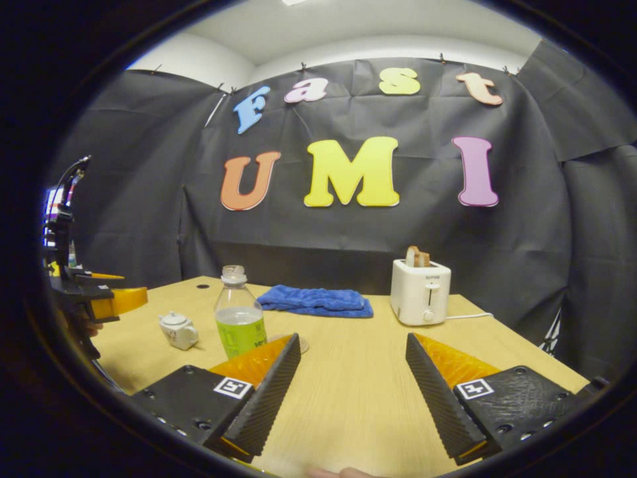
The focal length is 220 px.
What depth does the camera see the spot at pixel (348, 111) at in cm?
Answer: 79.9 cm.
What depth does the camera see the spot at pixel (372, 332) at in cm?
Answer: 44.9 cm.
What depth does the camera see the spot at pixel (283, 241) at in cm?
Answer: 84.4 cm.
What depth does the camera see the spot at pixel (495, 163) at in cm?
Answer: 53.4 cm.
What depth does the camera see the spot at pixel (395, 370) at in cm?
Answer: 28.5 cm.
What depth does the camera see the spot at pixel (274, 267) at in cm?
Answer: 85.2 cm.
